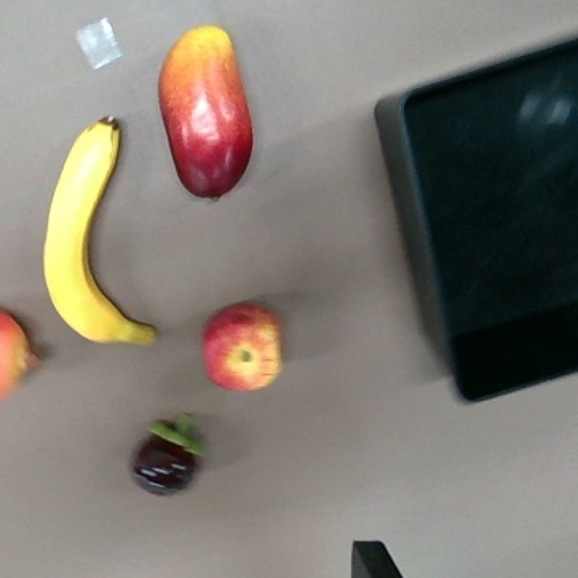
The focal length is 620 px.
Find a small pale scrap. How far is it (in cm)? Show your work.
Location: (99, 42)
Edges: (89, 24), (108, 62)
Apparent span = √((108 - 89)² + (62 - 24)²) = 42 px
Real span ≈ 3.0 cm
Distance from the camera = focal length × real span / apparent span = 620 × 3.0 / 42 = 44.3 cm
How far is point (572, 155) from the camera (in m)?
0.508
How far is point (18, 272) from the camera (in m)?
0.532
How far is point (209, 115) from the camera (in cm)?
43.8
